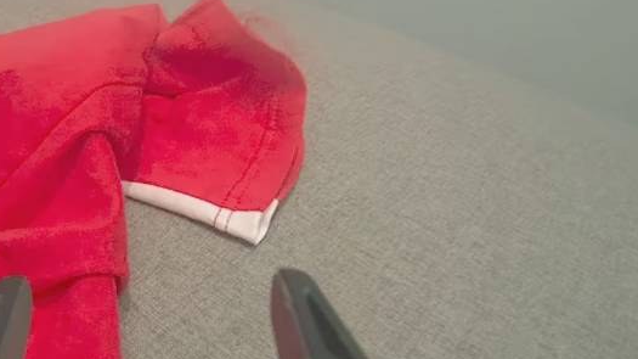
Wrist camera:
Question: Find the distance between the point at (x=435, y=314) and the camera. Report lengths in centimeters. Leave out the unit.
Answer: 23.3

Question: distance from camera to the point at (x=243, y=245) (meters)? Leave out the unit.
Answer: 0.234

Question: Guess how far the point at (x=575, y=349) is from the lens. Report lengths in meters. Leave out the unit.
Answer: 0.238

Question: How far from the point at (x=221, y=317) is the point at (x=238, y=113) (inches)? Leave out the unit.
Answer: 4.0

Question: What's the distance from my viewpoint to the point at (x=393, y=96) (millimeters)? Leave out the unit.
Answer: 349

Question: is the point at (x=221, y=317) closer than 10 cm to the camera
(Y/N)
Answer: N

